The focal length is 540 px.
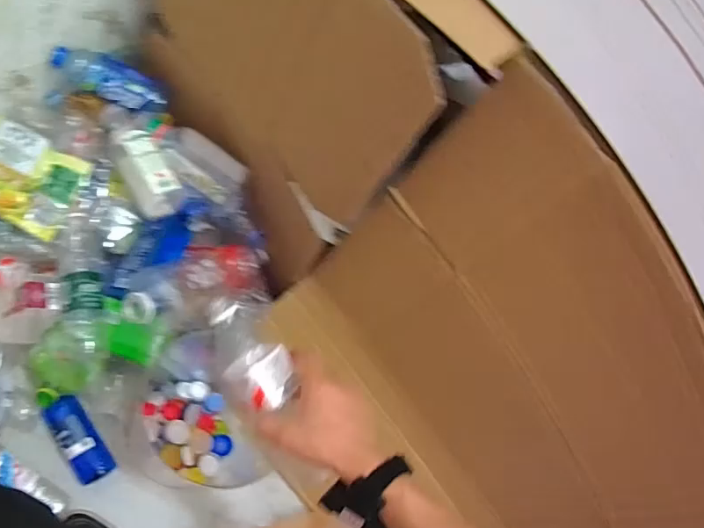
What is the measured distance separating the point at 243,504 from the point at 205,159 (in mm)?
578

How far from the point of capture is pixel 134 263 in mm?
737

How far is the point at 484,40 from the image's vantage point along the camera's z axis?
0.465m

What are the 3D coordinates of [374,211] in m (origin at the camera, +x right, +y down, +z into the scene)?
(0.031, -0.069, 0.710)

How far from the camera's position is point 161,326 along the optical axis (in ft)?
2.353

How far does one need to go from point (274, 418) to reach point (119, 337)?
0.307 metres

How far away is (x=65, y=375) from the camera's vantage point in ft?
2.367

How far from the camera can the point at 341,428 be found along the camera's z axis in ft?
1.573

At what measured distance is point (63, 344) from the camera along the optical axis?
705mm

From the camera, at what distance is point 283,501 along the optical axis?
0.874 meters

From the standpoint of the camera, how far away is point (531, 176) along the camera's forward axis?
1.709ft

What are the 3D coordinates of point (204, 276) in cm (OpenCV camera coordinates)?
(-19.9, 1.6, 71.1)

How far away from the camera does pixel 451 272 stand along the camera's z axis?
2.199ft

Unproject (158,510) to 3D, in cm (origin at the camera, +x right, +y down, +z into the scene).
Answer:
(-29.8, 40.0, 76.3)
